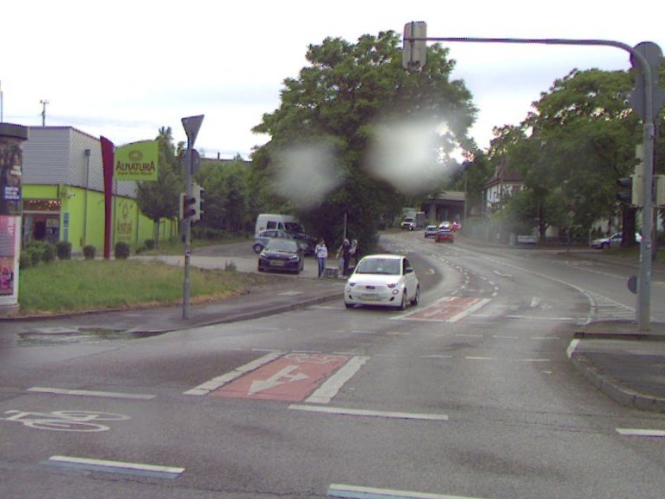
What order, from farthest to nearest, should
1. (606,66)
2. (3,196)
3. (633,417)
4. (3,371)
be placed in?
(606,66), (3,196), (3,371), (633,417)

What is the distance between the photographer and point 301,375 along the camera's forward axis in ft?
34.4

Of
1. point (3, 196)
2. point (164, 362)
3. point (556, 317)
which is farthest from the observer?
point (556, 317)

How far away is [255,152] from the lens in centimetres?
5311

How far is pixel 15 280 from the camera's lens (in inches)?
773

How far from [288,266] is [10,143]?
20186 millimetres

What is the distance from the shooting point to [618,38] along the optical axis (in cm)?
1896

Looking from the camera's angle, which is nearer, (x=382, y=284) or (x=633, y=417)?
(x=633, y=417)

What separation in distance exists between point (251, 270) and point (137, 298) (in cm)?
1194

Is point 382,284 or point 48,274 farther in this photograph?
point 382,284

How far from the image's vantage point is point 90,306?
19.0m

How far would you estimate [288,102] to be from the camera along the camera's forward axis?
175 feet

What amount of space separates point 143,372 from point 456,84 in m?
45.9

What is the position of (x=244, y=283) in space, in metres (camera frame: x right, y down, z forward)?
(-2.85, 1.07, 27.19)

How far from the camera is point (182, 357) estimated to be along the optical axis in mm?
11804

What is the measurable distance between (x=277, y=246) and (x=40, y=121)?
21.7 m

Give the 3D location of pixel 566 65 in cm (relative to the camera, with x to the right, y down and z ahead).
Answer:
(1732, -1359, 7016)

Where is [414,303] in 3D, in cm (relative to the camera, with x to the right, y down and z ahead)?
(220, 147, 2525)

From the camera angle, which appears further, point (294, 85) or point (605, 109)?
point (605, 109)

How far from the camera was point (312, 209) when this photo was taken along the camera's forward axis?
2159 inches

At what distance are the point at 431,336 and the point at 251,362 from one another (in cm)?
584

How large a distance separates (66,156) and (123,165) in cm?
1578

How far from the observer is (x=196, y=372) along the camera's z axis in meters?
10.1
